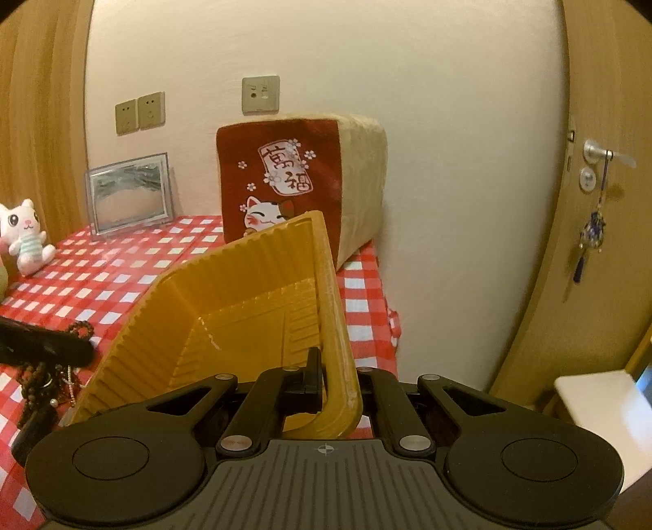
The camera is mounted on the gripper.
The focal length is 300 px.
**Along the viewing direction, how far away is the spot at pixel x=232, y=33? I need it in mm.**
Close to 476 millimeters.

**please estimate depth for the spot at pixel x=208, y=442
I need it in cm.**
It's about 6.5 centimeters away.

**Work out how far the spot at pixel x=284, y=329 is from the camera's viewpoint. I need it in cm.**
The camera is 24.1 centimeters from the spot at pixel x=284, y=329.

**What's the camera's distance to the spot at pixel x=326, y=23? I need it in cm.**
46.3 centimeters.

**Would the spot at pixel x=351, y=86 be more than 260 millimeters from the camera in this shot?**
yes

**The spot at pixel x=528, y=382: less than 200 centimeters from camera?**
yes

